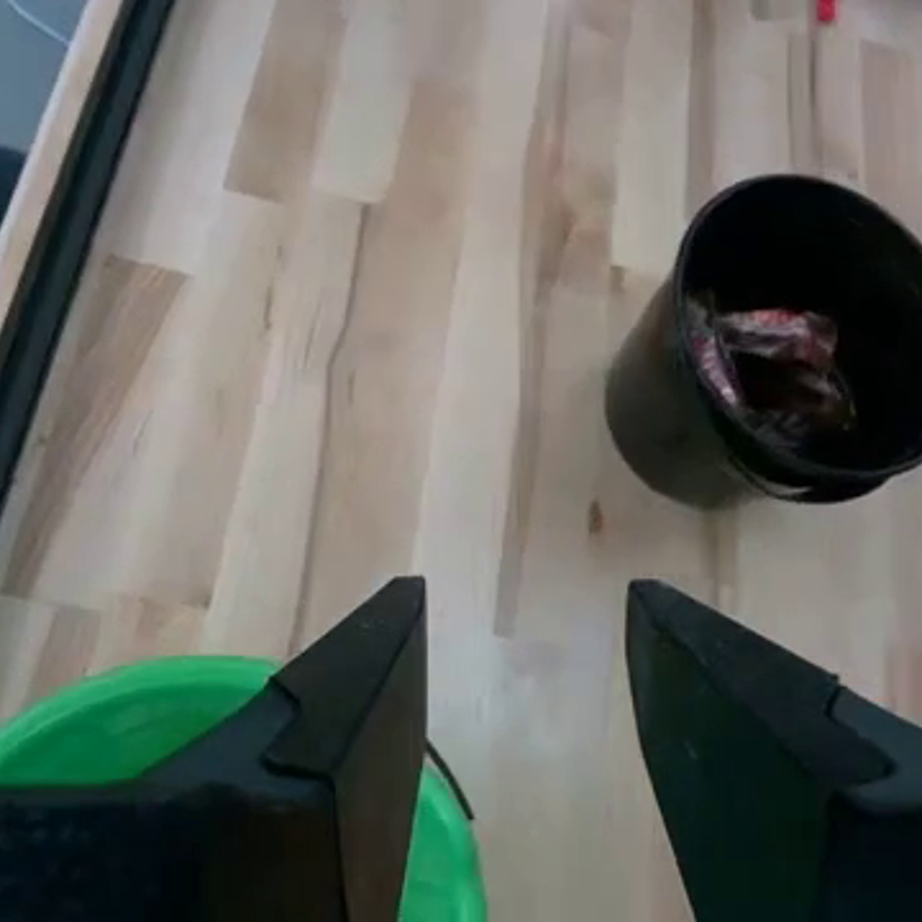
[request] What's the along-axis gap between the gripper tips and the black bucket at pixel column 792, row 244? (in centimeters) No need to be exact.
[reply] 33 centimeters
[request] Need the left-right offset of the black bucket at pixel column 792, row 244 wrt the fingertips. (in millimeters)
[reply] 157 millimeters right
